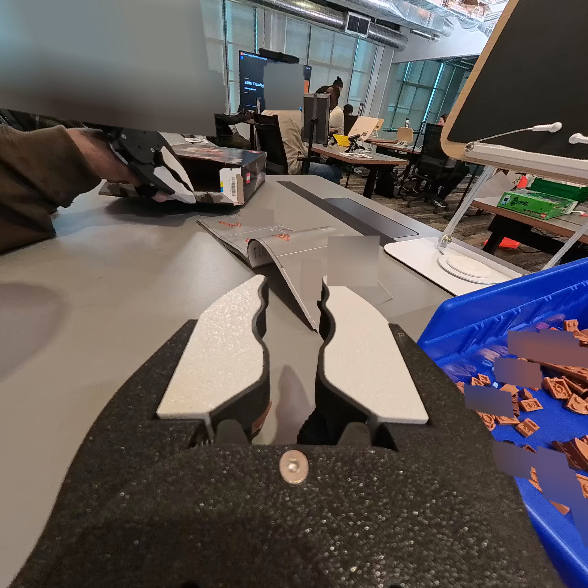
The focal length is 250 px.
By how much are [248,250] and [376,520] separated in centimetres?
30.8

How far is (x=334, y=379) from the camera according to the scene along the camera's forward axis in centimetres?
7.3

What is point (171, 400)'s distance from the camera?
2.58 inches

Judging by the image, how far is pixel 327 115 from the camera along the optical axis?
178.8 centimetres

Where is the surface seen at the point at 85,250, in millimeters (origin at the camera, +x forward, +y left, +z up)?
(335, 283, 59)

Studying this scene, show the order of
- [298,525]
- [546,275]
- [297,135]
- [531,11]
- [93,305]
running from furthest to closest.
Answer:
[297,135]
[531,11]
[93,305]
[546,275]
[298,525]

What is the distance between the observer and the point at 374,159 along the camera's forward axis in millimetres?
2272

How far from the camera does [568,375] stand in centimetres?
21.9

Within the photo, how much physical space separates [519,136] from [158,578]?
0.51 meters

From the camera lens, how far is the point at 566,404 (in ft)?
0.67

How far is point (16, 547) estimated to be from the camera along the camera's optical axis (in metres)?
0.12

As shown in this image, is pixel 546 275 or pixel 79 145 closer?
pixel 546 275

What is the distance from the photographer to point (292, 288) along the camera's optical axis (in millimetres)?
265

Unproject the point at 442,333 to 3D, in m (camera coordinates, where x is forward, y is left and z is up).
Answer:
(0.148, -0.089, -0.024)

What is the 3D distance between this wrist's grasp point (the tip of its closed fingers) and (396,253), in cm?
32.5

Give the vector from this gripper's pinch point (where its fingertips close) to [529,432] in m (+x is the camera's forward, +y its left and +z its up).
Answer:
(0.036, -0.173, -0.110)

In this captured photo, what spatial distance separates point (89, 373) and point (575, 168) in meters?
0.53

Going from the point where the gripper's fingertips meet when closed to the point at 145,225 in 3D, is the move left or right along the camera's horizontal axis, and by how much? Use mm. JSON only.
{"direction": "left", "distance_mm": 250}

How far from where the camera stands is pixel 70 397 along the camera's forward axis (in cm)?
17.5

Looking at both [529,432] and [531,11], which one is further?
[531,11]

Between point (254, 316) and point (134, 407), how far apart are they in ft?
0.15

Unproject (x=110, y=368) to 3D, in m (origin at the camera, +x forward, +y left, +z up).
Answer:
(0.197, 0.146, -0.060)

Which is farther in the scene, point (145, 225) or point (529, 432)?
point (145, 225)

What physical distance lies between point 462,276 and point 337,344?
0.36m

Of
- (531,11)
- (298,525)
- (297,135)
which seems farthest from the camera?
(297,135)

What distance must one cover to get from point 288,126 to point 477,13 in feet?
19.98

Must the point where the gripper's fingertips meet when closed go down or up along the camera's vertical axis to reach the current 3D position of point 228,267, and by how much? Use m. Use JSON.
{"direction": "up", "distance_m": 0.027}
